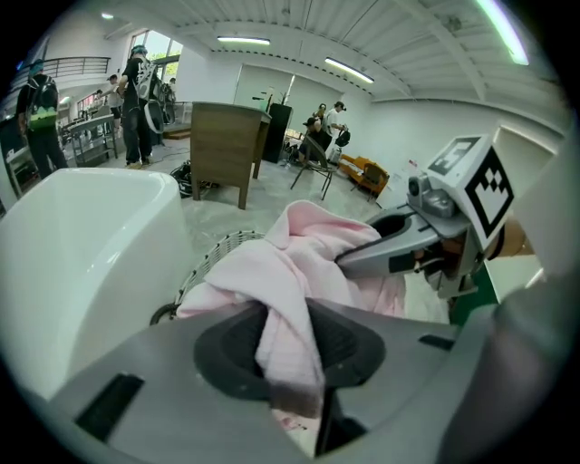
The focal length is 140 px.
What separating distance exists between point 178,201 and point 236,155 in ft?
2.538

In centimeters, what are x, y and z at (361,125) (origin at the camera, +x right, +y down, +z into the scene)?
(246.5, -357.5, 362.7)

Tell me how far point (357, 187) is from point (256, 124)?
296.8cm

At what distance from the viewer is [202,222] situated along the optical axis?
84.0 cm

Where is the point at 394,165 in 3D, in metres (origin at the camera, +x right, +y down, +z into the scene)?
(2.709, -1.666, 2.767)

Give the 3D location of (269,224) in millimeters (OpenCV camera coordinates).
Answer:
(-145, -48, 1035)

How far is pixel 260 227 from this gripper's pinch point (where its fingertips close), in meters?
0.905

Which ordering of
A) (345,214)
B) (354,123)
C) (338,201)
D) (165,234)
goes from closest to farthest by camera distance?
(165,234) < (345,214) < (338,201) < (354,123)

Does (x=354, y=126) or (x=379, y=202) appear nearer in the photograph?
(x=379, y=202)

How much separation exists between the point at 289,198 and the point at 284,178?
0.596m

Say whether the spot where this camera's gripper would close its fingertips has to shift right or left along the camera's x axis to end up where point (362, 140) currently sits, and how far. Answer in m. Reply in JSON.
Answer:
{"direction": "right", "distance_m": 2.415}

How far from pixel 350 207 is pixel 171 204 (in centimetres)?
200.5

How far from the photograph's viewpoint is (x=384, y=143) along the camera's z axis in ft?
9.703

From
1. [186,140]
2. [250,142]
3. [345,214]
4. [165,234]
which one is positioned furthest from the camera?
[186,140]

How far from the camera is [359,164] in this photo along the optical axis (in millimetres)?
3461

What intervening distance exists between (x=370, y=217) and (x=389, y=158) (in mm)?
2484

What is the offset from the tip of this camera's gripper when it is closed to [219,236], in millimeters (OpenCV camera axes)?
(-440, -18, 694)

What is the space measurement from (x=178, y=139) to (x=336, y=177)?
153.49 inches

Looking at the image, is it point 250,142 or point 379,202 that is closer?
point 250,142

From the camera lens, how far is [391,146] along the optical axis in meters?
2.770

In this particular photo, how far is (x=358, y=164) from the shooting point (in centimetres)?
349.3

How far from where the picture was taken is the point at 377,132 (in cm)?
313.7

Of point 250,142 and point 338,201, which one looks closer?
point 250,142

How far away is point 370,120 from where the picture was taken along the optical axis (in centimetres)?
331.1

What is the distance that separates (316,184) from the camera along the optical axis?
2106 millimetres

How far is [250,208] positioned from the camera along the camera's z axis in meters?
1.109
